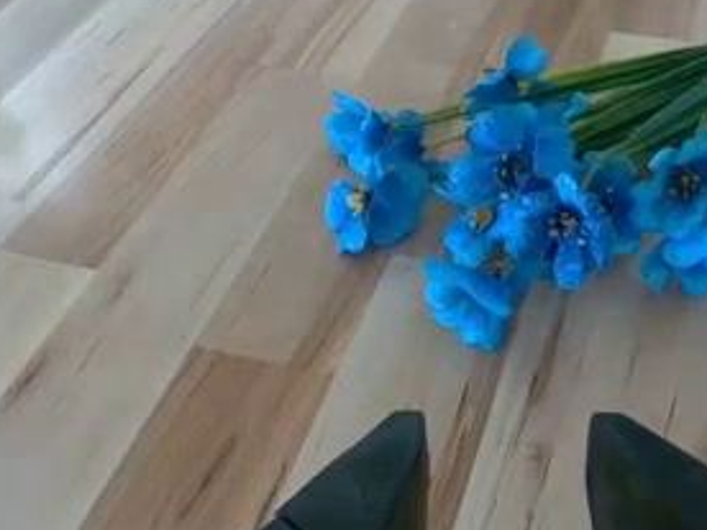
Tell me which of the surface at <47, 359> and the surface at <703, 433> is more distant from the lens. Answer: The surface at <47, 359>
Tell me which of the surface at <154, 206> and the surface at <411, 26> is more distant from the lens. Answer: The surface at <411, 26>
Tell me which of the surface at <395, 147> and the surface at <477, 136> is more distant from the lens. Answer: The surface at <395, 147>
